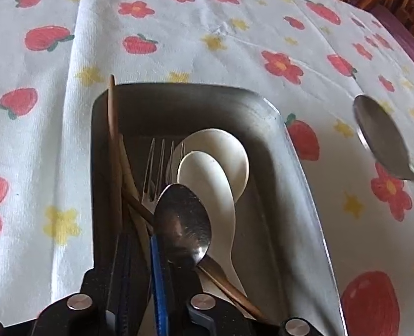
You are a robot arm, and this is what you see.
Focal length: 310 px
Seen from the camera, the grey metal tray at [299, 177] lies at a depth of 7 inches.
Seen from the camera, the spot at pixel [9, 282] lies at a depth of 6 inches.
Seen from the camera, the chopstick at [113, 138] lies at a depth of 6 inches.
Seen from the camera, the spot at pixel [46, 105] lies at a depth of 9 inches.
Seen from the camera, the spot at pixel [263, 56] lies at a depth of 13 inches.
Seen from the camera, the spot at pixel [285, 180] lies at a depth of 8 inches.
